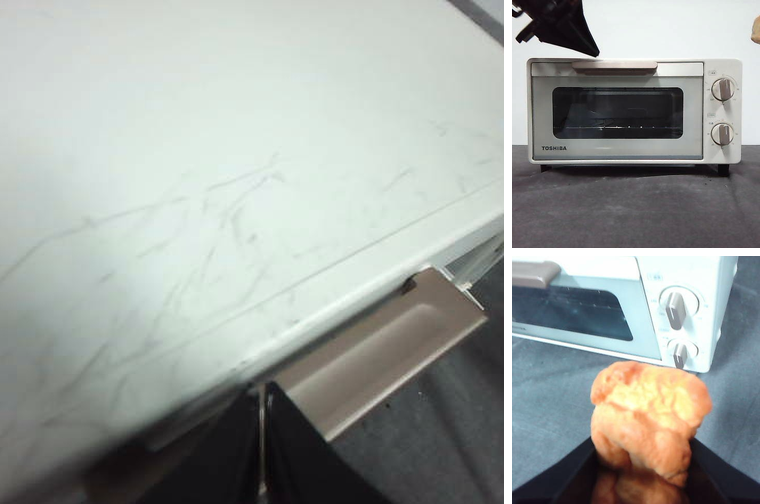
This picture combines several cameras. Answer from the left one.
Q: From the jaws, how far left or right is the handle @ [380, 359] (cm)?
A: 3.5 to the right
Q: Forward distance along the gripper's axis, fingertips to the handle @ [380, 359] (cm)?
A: 3.6
